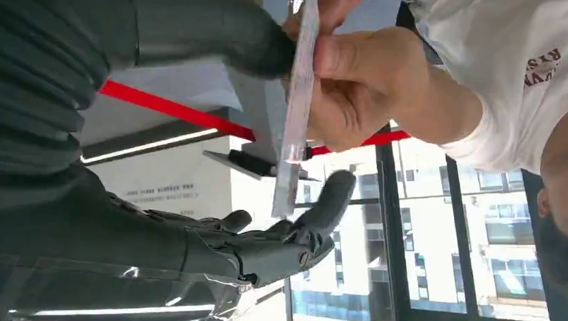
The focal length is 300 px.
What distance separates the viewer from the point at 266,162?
1.193 meters

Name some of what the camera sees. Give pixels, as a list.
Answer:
- card (296, 107)

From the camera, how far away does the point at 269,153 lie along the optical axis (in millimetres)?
1204

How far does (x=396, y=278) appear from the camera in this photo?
136.17 inches

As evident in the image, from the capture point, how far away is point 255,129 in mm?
1239

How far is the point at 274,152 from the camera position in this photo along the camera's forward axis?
1.190 metres

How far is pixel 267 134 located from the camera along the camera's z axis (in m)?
1.210

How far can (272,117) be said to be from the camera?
123.0 cm

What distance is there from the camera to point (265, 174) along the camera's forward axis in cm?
109.4
